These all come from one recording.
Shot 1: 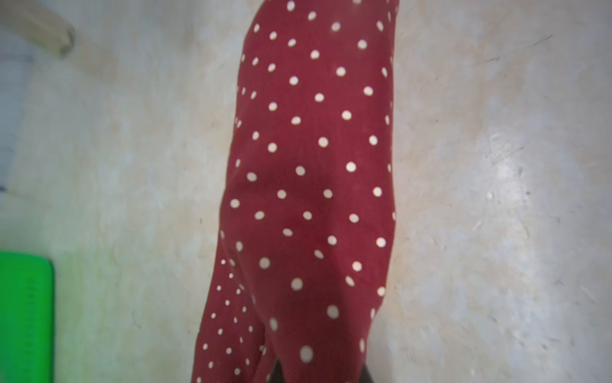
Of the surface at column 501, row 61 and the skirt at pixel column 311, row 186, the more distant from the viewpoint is the surface at column 501, row 61.
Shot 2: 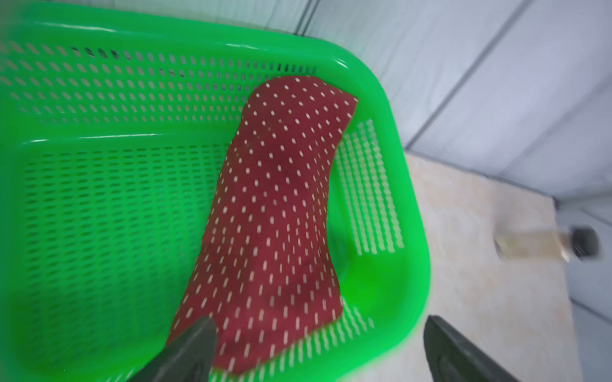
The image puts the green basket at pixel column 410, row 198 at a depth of 8.1 in.
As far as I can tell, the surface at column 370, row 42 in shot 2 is 8.9 in from the camera.
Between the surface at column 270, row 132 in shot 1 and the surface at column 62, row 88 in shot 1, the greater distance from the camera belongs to the surface at column 62, row 88 in shot 1.
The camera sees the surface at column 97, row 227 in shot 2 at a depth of 7.5 in.
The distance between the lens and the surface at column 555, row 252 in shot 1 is 3.7 in.
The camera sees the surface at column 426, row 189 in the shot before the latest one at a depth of 4.6 in.
